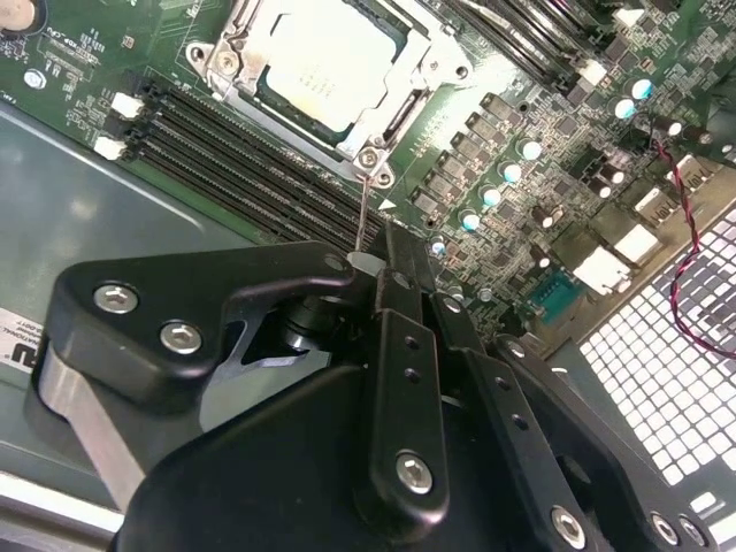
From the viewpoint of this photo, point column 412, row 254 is 0.147 m away.
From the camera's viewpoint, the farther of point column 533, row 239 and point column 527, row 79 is point column 533, row 239.
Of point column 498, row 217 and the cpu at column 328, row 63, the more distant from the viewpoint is point column 498, row 217.
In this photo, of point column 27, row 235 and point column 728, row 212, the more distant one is point column 27, row 235.
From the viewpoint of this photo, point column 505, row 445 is 0.076 m away.
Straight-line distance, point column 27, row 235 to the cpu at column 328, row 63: 0.169 m.
